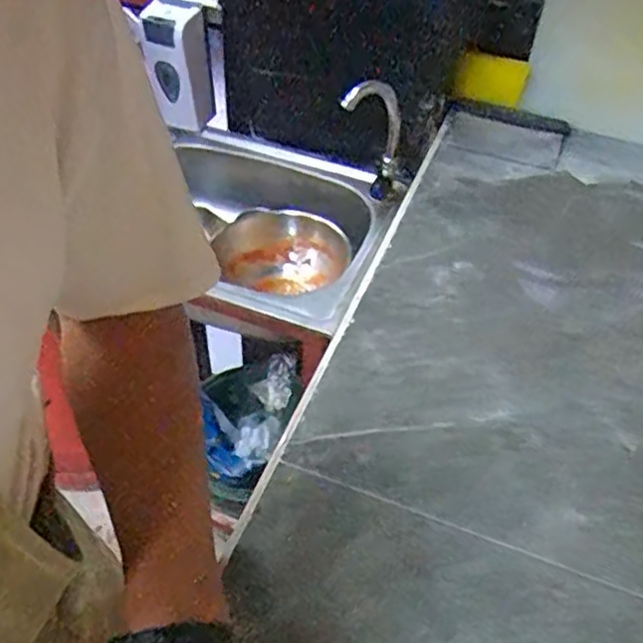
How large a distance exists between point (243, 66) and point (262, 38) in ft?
0.201

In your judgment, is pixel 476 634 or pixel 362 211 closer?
pixel 476 634

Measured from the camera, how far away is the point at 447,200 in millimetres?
902

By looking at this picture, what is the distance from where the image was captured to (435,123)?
96.6 centimetres

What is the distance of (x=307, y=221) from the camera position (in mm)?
1058

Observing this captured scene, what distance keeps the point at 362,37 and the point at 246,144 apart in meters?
0.256

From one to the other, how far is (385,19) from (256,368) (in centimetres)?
74.9

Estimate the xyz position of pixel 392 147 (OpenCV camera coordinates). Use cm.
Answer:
(10.2, -24.8, 96.1)

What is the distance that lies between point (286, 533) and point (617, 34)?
728 millimetres

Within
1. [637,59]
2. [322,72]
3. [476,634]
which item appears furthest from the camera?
[322,72]

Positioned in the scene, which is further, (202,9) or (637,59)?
(202,9)

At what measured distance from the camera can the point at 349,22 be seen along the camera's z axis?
0.931 metres

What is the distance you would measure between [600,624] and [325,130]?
0.773 m

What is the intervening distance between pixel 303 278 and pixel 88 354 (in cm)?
64.2

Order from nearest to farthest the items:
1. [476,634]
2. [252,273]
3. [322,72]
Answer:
[476,634] < [322,72] < [252,273]

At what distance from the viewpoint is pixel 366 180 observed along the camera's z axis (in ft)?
3.315

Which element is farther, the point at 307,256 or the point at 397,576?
the point at 307,256

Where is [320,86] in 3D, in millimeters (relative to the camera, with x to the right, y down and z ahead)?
(-2, -353, 1008)

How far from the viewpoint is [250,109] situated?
1.092 m

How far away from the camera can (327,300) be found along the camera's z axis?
0.885 meters

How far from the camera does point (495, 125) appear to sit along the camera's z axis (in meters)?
0.898

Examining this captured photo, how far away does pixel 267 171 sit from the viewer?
1074mm

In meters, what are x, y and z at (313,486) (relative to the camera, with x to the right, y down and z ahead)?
(-0.007, 0.141, 0.574)
